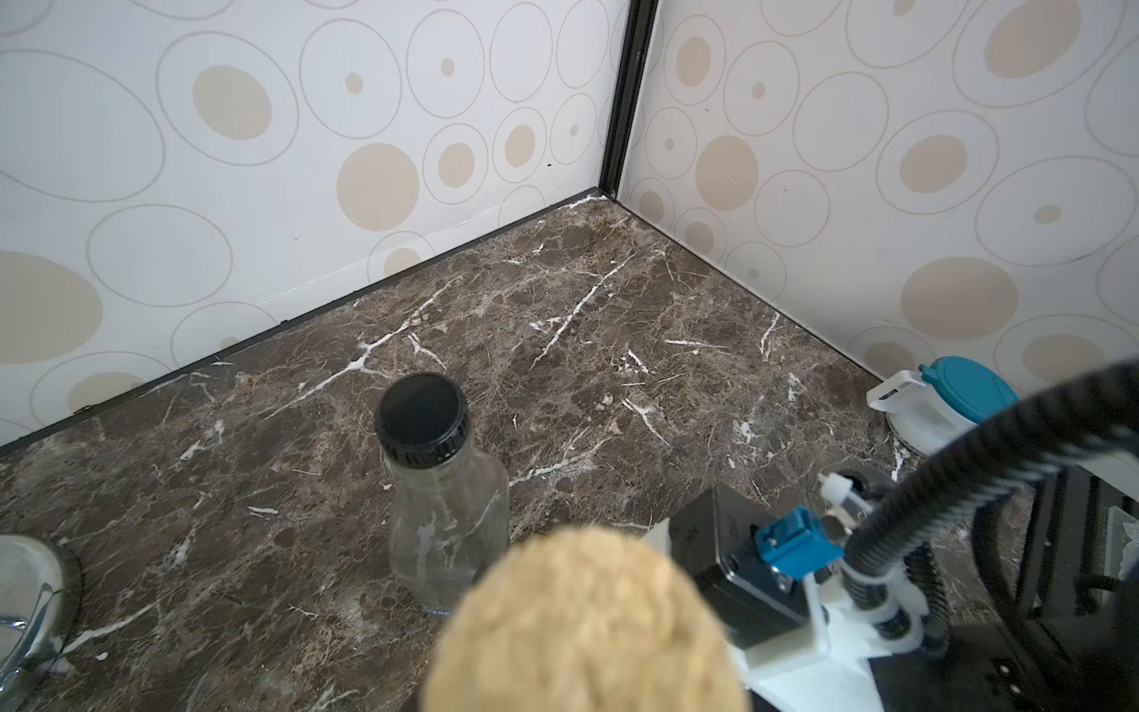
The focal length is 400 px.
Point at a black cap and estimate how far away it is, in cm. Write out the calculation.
Pixel: (421, 411)
Edge pixels: (410, 375), (433, 466)
Apparent size = √((433 - 410)² + (466 - 375)²) = 94 px
Real size ≈ 2.9 cm
Depth = focal length · real size / apparent size = 400 · 2.9 / 94 = 12.3 cm
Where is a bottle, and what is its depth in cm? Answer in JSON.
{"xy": [448, 535], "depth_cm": 16.7}
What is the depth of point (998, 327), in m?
0.474
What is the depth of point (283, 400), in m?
0.420
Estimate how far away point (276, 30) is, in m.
0.355
